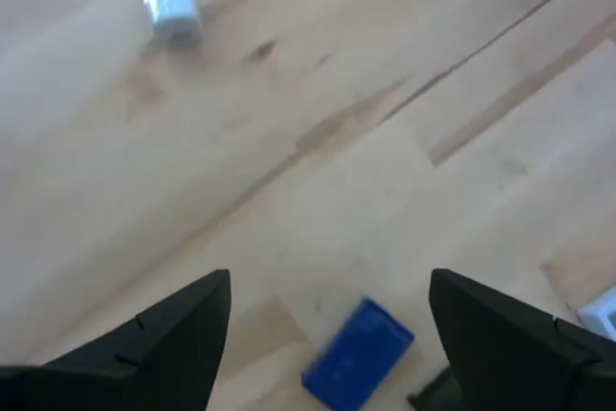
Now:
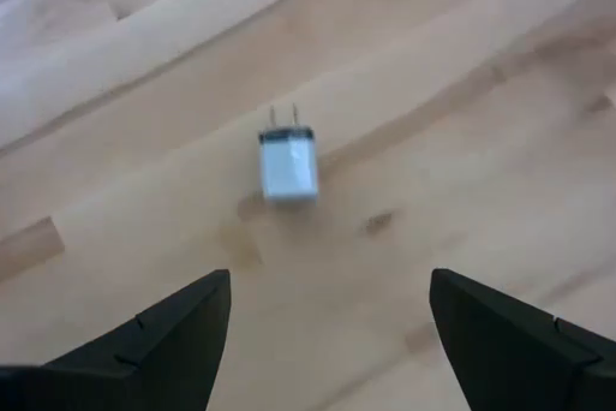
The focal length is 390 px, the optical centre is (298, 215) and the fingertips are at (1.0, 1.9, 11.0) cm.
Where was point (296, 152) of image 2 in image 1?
out of view
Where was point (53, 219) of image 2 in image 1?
out of view
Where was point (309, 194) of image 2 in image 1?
[191, 15]
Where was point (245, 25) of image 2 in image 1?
out of view
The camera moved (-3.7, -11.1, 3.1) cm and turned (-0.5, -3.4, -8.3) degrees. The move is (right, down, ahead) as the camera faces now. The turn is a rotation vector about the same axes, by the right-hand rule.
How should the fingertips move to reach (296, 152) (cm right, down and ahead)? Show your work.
In image 1: out of view, so can't triangulate
Estimated depth ≈ 18.8 cm
Right of the camera = (x - centre x) · depth / focal length = (296 - 298) · 18.8 / 390 = -0.1 cm
Down from the camera = (y - centre y) · depth / focal length = (152 - 215) · 18.8 / 390 = -3.0 cm
Offset = (right, down, depth) - fingertips = (-0.1, -3.0, 18.8) - (1.0, 1.9, 11.0) = (-1.1, -4.9, 7.8) cm
Would the fingertips close on that exact spot? no
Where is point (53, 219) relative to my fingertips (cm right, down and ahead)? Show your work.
In image 1: out of view, so can't triangulate
Estimated depth ≈ 21.2 cm
Right of the camera ≈ -13.5 cm
Down from the camera ≈ 0.2 cm
Offset = (right, down, depth) - fingertips = (-13.5, 0.2, 21.2) - (1.0, 1.9, 11.0) = (-14.5, -1.7, 10.2) cm
Would the fingertips close on that exact spot? no
